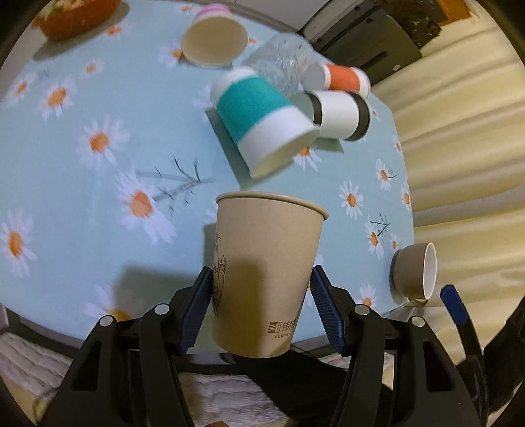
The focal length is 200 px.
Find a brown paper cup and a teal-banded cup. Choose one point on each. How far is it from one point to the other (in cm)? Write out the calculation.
Brown paper cup: at (266, 236), depth ≈ 9.3 cm
Teal-banded cup: at (268, 129), depth ≈ 13.8 cm
Offset in the image plane ≈ 7.4 cm
Depth offset = 13.8 − 9.3 = 4.5 cm
Distance = √(offset in the image plane² + depth offset²) = √(7.4² + 4.5²) = 8.7 cm
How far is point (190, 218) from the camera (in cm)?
16.2
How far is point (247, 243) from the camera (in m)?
0.095
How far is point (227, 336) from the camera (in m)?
0.095
